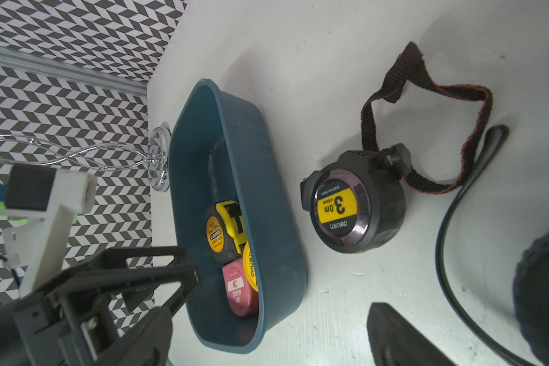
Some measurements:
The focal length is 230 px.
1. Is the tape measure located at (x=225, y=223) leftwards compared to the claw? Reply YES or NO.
YES.
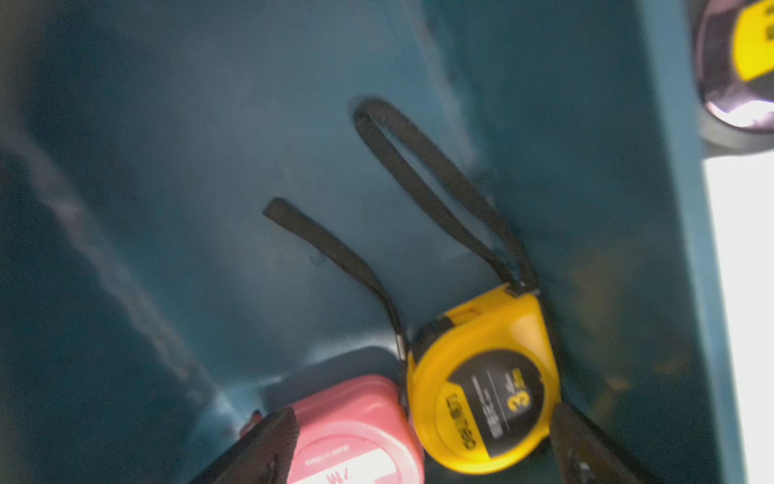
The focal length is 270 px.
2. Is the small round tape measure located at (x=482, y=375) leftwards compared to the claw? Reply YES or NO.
NO.
